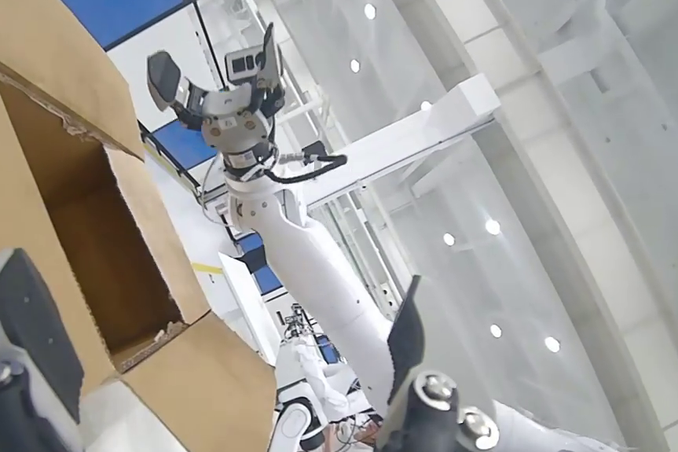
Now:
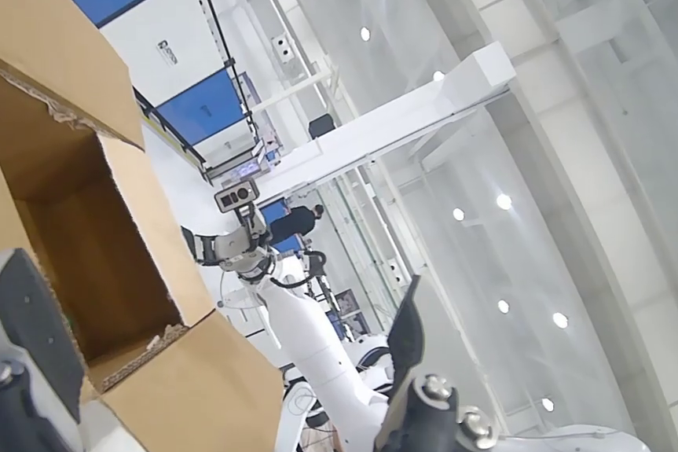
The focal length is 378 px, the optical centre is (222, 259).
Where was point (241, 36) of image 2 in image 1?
hidden
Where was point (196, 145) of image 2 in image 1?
[191, 169]
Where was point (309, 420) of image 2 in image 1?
[304, 443]
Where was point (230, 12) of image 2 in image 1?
[225, 43]
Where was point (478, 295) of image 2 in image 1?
[469, 319]
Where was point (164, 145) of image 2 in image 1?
[160, 168]
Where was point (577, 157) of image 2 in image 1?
[561, 183]
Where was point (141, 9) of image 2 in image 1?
[140, 39]
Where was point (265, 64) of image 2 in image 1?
hidden
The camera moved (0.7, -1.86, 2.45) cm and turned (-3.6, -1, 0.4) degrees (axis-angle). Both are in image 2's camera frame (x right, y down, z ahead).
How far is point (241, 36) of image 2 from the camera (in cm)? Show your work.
Match in image 1: hidden, so can't triangulate
Depth ≈ 571.9 cm
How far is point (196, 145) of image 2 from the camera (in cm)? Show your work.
Match in image 1: (191, 169)
Lens distortion: small
Corrected for the turn = (191, 169) rotated by (3.6, 1, -0.4) degrees = (196, 144)
Shift in y = 144 - 145 = -1 px, too small to triangulate
Depth ≈ 555.3 cm
